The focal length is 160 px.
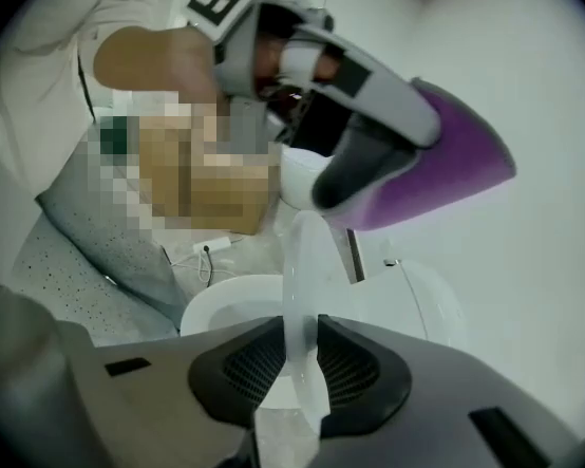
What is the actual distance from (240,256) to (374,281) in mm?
747

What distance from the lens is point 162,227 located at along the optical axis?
0.88m

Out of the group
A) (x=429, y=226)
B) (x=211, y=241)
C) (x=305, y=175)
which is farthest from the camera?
(x=305, y=175)

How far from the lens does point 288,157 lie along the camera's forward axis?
1.13m

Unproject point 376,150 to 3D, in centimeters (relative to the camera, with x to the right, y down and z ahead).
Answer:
(5.3, -5.4, 8.8)

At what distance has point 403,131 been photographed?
74 mm

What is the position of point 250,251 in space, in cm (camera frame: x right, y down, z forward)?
(-26.1, 11.1, 97.9)

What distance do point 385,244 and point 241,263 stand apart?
0.86 metres

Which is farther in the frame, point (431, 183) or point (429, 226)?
point (429, 226)

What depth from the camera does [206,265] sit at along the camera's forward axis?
2.659 ft

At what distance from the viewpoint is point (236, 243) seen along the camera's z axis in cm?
98.6

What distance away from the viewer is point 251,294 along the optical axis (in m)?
0.41

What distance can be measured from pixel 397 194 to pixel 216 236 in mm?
1024

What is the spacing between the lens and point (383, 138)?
0.278ft

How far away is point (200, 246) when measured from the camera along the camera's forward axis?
2.826 ft

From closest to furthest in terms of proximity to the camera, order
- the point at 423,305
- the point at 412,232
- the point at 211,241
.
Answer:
1. the point at 423,305
2. the point at 412,232
3. the point at 211,241

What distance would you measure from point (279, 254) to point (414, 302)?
2.690 feet

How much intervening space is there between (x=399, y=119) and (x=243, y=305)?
1.512ft

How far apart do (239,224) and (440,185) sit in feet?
3.31

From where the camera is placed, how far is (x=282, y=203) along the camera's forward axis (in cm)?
140.2

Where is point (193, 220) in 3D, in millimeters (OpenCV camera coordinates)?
(-638, -91, 948)

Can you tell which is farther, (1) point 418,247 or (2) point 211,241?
(2) point 211,241

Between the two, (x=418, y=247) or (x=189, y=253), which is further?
(x=189, y=253)
